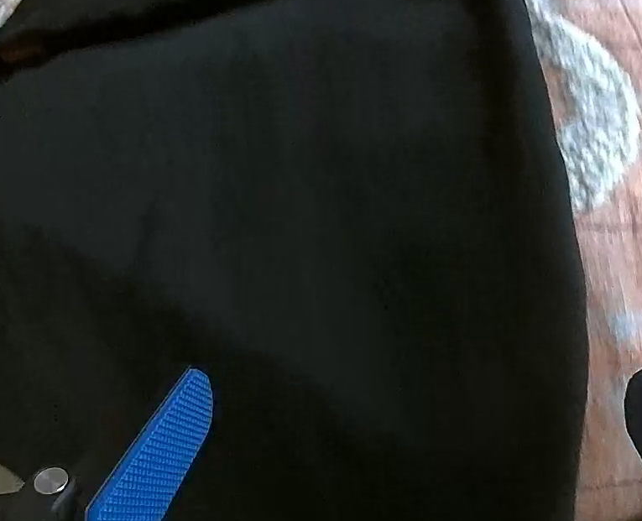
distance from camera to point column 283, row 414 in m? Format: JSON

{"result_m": 0.143}

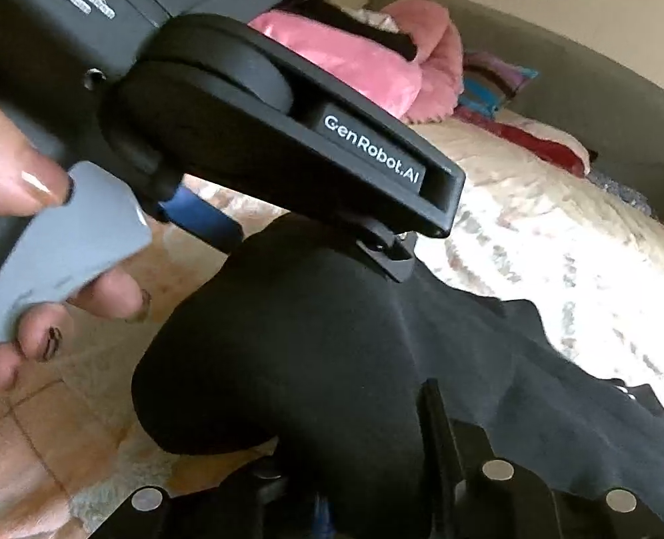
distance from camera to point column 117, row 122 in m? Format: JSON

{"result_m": 0.079}

